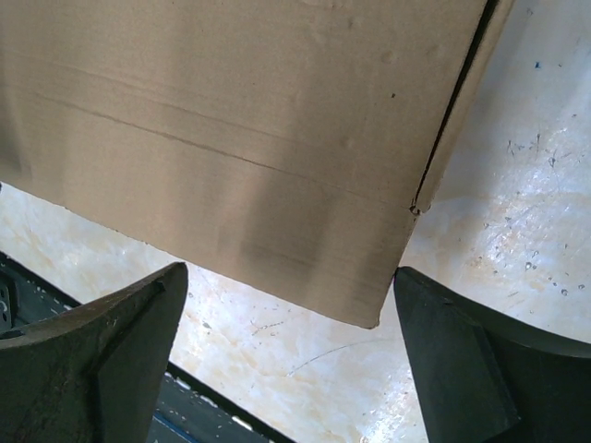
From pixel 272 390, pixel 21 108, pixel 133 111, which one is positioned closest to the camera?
pixel 133 111

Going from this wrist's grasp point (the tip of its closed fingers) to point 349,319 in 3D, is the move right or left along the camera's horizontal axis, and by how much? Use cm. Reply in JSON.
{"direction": "right", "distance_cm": 2.7}

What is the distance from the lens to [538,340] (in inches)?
2.85

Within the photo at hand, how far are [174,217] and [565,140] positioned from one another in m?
0.179

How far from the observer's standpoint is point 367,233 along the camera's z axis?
142 mm

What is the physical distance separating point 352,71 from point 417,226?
4.04 inches

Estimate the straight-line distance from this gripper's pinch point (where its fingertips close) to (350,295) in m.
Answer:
0.029

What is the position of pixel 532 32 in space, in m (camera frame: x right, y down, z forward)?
(0.099, -0.080, 0.150)

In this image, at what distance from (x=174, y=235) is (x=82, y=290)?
23.4 cm

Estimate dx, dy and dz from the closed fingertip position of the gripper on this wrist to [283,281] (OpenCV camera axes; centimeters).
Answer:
(-0.1, 0.5, 1.2)

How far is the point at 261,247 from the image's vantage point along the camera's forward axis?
15.9 cm

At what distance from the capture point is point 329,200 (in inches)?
5.59

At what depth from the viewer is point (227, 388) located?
1.011ft

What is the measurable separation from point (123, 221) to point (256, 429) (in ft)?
0.745

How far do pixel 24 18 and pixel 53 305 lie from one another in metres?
0.303

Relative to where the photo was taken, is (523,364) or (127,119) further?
(127,119)

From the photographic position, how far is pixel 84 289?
1.128 feet

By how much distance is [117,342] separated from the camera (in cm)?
9.0

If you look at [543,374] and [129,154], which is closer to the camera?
[543,374]

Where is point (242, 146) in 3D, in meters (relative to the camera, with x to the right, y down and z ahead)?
(-0.021, -0.032, 0.146)

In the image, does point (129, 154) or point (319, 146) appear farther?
point (129, 154)

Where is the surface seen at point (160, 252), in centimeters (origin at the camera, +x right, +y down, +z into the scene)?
(-10.7, 2.2, 28.4)

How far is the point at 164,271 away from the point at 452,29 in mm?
123

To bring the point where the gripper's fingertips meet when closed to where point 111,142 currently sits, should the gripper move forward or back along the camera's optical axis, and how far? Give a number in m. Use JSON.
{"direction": "forward", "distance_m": 0.020}

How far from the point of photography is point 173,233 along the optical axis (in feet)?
0.569

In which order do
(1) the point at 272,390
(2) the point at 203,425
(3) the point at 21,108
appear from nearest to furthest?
(3) the point at 21,108 < (1) the point at 272,390 < (2) the point at 203,425

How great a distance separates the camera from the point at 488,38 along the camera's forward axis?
110 millimetres
